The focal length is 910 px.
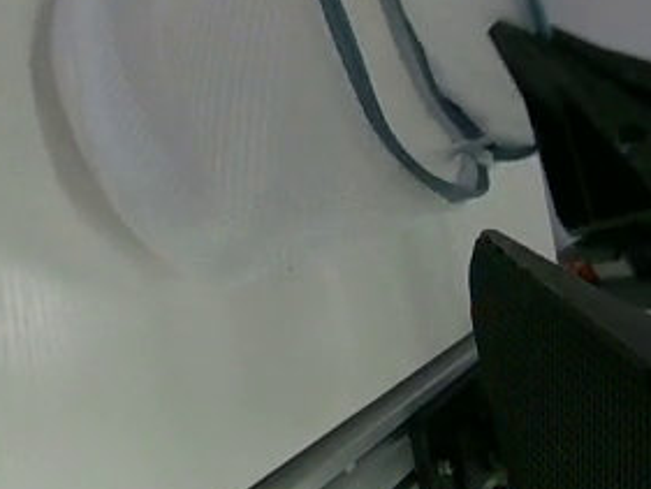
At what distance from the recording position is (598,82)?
0.985 feet

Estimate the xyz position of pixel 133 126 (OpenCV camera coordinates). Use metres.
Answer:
(-0.078, -0.048, 0.359)

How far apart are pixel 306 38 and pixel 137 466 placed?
194 mm

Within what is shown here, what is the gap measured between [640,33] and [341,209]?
0.60m

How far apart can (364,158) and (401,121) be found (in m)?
0.02

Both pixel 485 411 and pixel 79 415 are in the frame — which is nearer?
pixel 79 415

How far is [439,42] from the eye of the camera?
0.34 m

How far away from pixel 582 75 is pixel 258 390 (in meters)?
0.23

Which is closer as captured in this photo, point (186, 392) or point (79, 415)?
point (79, 415)

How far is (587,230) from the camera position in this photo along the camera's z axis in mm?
317

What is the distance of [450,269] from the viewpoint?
666 millimetres

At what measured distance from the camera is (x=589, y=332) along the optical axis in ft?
0.35

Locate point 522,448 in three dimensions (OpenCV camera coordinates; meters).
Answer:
(0.026, 0.027, 0.131)

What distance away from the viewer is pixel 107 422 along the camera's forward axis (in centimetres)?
37.2

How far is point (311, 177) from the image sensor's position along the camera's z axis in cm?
33.3

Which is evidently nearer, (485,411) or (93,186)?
(93,186)

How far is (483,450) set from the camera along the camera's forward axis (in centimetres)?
63.7

